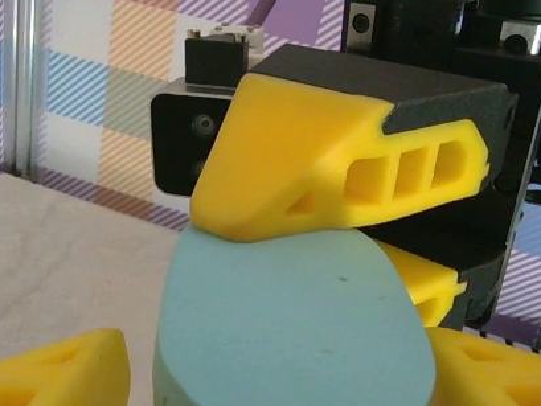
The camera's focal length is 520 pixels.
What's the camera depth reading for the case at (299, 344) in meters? The distance between the lens and the case at (299, 344) is 0.071 m.
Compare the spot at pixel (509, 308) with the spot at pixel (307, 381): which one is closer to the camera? Of the spot at pixel (509, 308) and the spot at pixel (307, 381), the camera is closer to the spot at pixel (307, 381).
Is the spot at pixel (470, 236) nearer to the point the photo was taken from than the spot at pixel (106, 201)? Yes
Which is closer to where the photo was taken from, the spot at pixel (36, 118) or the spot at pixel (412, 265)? Weighing the spot at pixel (36, 118) against the spot at pixel (412, 265) for camera distance, the nearer is the spot at pixel (412, 265).
